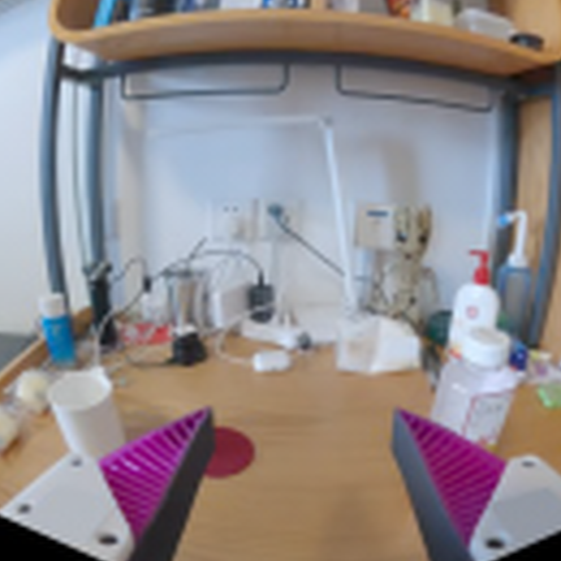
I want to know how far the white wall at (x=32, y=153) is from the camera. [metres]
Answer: 0.703 m.
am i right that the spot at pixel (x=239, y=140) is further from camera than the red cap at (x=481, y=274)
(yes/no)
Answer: Yes.
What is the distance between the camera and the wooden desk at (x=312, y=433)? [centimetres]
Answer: 43.4 cm.
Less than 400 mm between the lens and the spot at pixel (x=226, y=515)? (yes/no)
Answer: Yes.
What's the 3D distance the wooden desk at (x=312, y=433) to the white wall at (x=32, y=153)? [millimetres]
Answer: 829 mm.
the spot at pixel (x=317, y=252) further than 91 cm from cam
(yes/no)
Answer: No.
